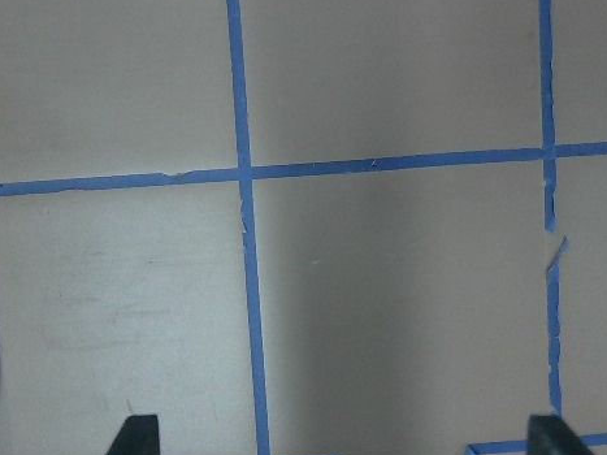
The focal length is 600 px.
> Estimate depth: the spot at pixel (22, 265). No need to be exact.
I'd say 47 cm.
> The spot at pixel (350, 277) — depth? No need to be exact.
Depth: 48 cm.
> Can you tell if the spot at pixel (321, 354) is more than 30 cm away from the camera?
yes
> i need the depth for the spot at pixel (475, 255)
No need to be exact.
Its depth is about 48 cm.
